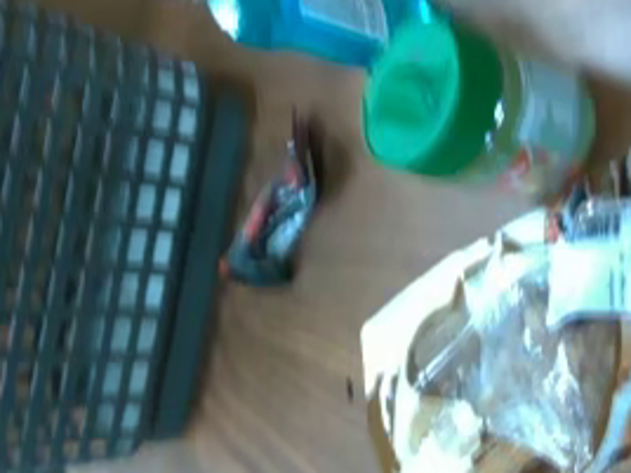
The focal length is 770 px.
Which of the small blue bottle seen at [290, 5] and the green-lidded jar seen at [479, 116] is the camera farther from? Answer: The more distant is the small blue bottle.
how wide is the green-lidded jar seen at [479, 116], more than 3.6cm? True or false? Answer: True
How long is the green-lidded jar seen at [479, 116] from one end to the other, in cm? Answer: Roughly 10.0cm at its longest.
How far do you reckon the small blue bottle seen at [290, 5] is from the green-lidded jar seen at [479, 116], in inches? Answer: My estimate is 5.2in.
